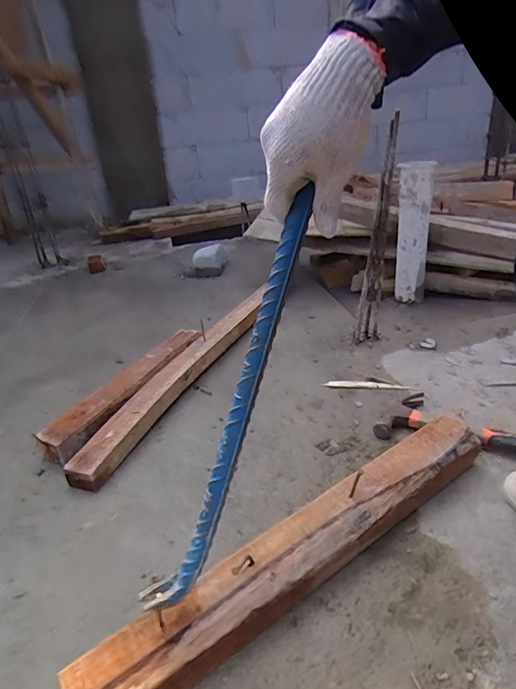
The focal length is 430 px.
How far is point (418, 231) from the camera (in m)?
1.107
